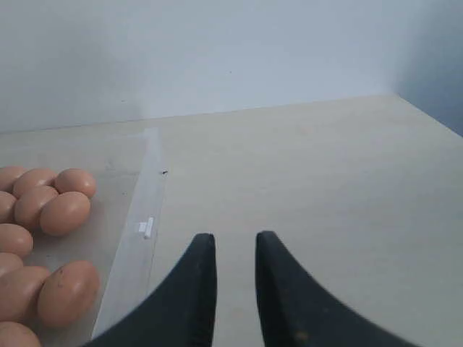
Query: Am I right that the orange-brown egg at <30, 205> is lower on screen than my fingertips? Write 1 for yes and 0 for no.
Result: 0.
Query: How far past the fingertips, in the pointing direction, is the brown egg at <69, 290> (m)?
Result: Roughly 0.135 m.
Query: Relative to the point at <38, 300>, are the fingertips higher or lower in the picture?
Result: Higher.
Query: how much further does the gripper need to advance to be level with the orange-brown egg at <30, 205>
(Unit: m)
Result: Roughly 0.266 m.
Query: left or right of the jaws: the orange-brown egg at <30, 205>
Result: Left.
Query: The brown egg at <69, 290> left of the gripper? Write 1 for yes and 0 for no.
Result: 1
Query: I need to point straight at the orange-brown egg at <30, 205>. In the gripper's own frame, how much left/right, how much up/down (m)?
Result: Left by 0.226 m, down by 0.118 m.
